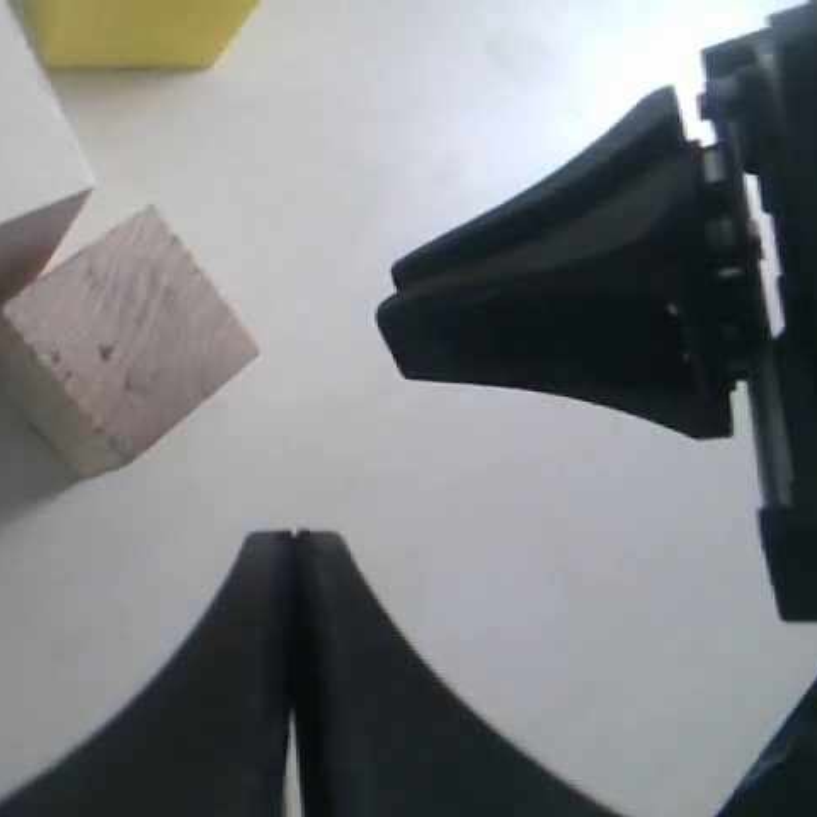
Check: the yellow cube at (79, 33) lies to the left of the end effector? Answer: yes
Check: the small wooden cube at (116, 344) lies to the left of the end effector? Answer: yes
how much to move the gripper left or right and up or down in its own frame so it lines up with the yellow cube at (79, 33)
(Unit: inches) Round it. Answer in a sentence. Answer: Aligning the claw with the yellow cube at (79, 33) in the gripper's frame takes 3 inches to the left and 3 inches up.
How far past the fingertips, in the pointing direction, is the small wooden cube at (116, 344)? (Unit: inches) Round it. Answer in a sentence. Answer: Only counting the approach direction, the small wooden cube at (116, 344) is forward of the fingertip plane by 4 inches.
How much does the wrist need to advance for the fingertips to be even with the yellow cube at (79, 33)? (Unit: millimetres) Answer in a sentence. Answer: The along-axis distance from the fingertips to the yellow cube at (79, 33) works out to 167 millimetres.
